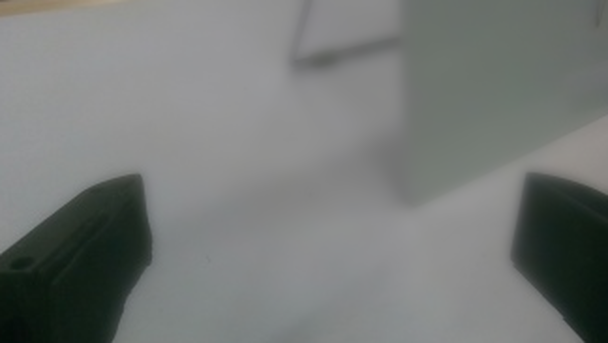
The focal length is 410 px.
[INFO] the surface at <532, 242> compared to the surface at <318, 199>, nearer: surface at <532, 242>
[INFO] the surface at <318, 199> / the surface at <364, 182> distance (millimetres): 29
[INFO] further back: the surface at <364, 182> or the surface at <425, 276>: surface at <364, 182>
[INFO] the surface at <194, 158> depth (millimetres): 223
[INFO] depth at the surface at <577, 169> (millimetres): 236
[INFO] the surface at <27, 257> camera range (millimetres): 61
